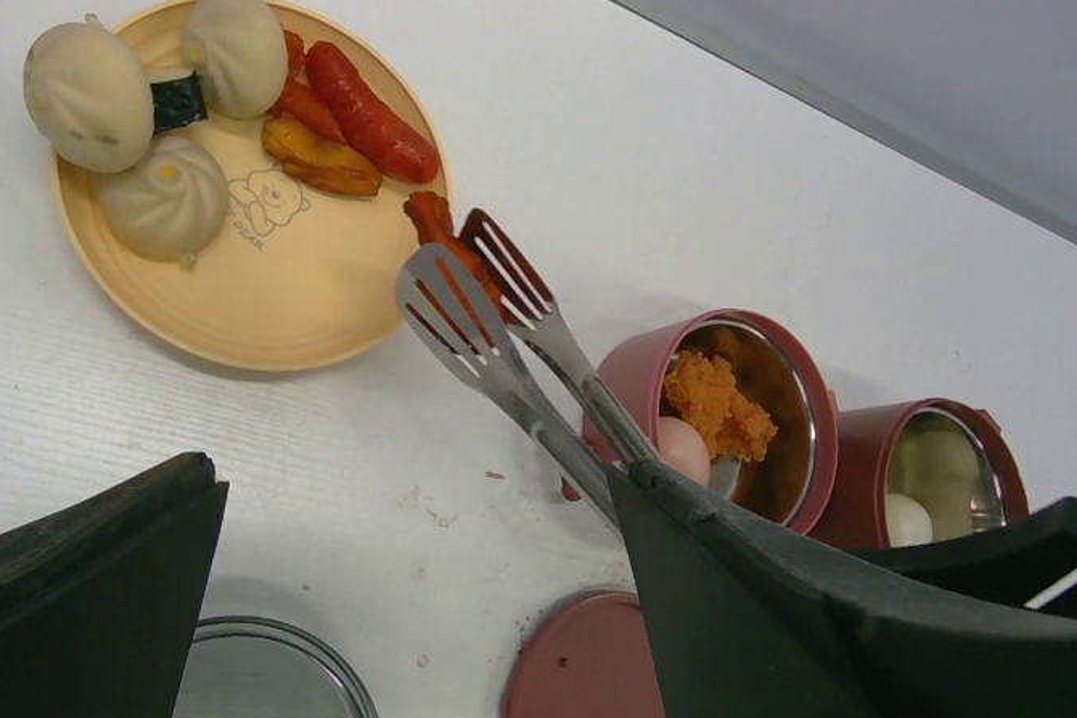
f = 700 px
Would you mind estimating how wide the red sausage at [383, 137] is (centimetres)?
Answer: 2.8cm.
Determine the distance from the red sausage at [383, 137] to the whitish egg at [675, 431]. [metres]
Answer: 0.238m.
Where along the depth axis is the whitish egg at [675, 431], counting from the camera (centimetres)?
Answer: 41.4cm.
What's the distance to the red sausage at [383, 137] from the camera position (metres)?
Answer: 0.374m.
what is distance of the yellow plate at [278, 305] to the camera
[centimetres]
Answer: 36.7cm.
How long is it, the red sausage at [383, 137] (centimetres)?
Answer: 9.2cm.
